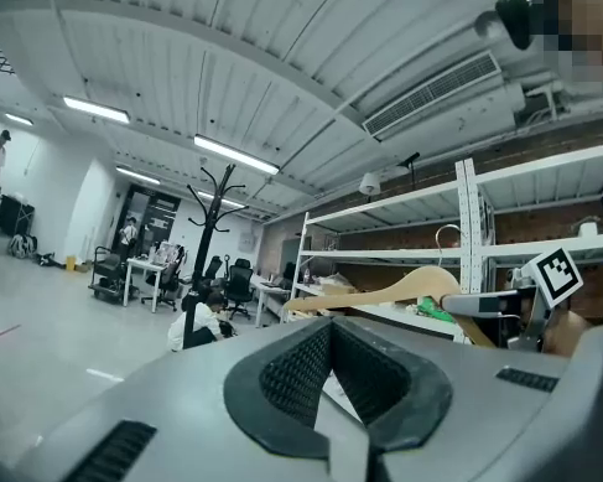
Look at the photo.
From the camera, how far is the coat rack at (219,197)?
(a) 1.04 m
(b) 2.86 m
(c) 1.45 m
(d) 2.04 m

(a) 1.04 m

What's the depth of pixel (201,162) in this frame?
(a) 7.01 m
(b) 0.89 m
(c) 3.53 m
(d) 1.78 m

(c) 3.53 m

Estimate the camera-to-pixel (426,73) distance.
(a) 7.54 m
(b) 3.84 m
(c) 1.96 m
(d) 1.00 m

(d) 1.00 m

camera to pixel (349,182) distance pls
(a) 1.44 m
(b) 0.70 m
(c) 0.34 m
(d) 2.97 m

(d) 2.97 m

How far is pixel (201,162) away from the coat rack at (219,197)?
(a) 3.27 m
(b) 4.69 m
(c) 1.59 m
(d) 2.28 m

(a) 3.27 m

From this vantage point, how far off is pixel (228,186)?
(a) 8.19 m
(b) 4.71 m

(b) 4.71 m

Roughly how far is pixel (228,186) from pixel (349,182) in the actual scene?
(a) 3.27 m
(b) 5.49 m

(a) 3.27 m

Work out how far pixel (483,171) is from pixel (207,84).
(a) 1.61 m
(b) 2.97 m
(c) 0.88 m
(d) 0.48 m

(b) 2.97 m

